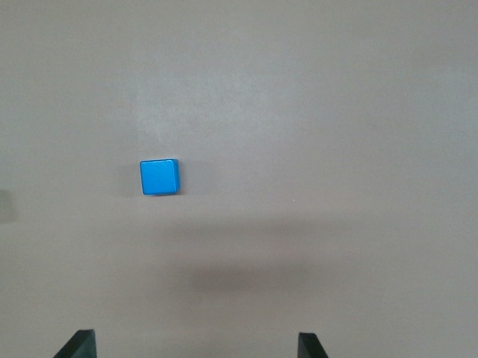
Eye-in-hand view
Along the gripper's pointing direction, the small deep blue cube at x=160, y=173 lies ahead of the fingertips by 353 mm.
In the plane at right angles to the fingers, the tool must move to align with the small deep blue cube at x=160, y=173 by 77 mm left and 80 mm up.
